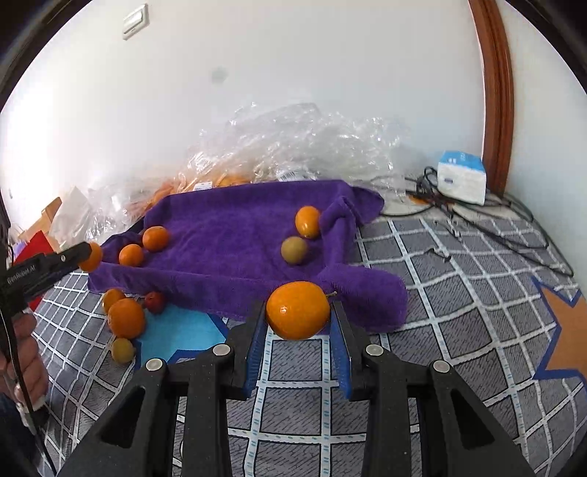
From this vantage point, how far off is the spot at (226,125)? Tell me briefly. 39.9 cm or so.
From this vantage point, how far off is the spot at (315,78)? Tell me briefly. 34.3 cm or so.
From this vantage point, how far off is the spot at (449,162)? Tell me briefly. 29.1 cm or so.
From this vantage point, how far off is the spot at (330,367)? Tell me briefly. 13.7 cm or so.
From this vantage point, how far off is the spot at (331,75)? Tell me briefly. 33.7 cm or so.
